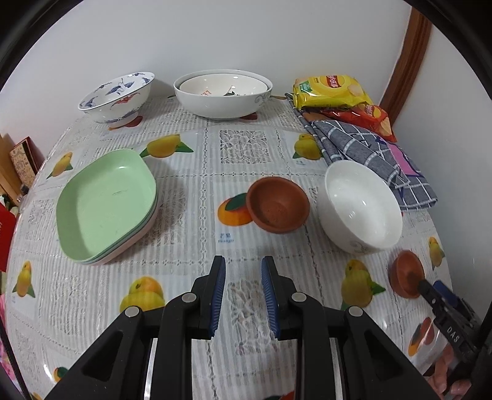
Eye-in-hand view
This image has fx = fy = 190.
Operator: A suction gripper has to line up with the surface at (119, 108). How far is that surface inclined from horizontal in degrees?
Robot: 69
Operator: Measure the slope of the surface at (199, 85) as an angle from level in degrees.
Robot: 58
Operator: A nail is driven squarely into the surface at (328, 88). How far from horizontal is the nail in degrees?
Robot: 59
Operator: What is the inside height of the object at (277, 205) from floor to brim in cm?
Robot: 2.0
